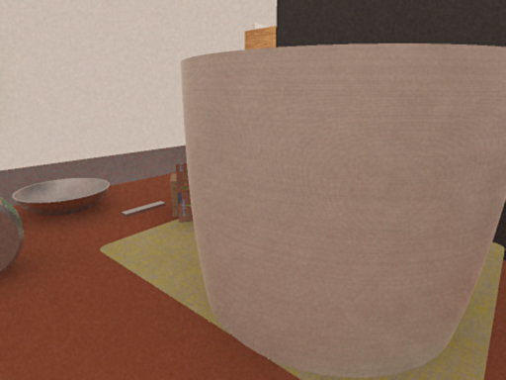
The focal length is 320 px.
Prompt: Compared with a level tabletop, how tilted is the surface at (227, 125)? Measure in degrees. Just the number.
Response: 89

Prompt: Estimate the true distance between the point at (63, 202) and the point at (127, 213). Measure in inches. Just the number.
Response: 3.2

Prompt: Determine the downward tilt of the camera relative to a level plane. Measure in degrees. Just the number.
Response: 17

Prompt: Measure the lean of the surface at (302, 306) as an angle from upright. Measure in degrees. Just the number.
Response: 6

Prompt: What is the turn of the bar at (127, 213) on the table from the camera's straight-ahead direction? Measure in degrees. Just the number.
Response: 41

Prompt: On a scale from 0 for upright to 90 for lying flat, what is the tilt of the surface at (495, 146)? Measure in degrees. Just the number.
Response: 0

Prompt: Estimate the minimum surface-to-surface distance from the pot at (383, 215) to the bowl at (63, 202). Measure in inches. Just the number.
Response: 8.8

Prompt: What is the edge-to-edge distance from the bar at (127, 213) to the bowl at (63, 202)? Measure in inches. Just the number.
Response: 1.7

